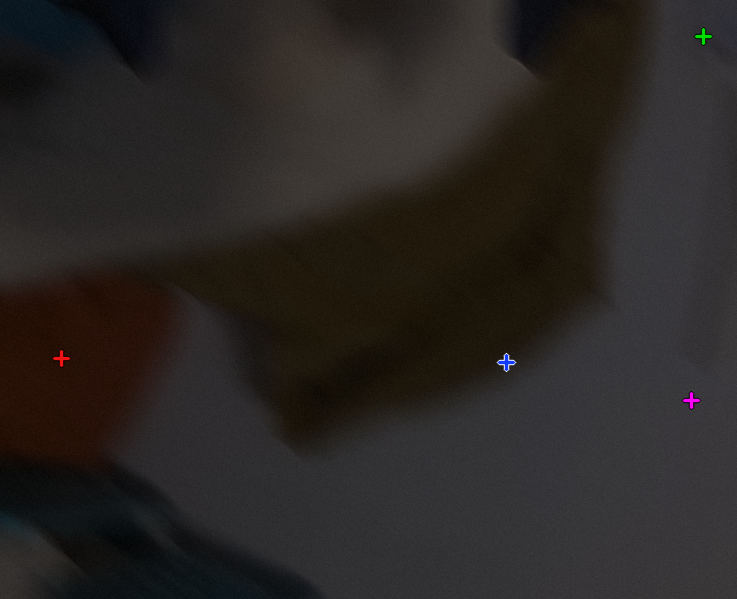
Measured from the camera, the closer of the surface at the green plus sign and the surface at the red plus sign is the surface at the green plus sign.
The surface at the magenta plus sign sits 37 centimetres from the camera.
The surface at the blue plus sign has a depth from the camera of 42 centimetres.
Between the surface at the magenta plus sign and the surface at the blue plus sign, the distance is 16 centimetres.
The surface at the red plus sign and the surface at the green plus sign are 72 centimetres apart.
